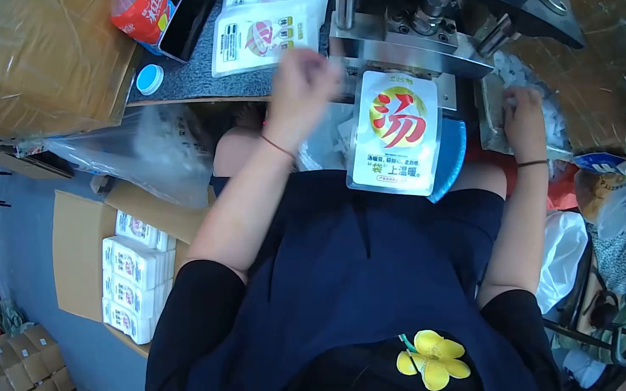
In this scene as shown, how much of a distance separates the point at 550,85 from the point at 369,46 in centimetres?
30.8

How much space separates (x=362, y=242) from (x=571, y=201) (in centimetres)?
71.3

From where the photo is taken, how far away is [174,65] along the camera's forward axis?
1.335ft

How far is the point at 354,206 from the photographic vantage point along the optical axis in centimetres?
43.3

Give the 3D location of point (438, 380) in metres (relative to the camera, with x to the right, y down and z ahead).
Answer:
(0.110, 0.170, 0.175)

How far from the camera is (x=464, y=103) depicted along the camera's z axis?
1.327 ft

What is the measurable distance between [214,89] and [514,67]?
540 mm

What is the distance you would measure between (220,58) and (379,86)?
272mm

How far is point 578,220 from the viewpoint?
56.8 centimetres

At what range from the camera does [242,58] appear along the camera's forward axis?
1.282 feet

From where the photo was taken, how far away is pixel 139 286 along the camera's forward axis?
0.770 m

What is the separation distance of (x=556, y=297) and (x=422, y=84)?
39.18 inches

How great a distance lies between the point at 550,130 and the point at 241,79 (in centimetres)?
55.8

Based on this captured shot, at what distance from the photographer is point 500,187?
500 millimetres

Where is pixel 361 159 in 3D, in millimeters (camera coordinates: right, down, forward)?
(65, -48, 347)

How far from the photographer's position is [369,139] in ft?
1.118

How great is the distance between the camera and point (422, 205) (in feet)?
1.536

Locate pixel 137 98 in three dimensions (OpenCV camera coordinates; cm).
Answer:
(-35.8, -19.2, 41.7)
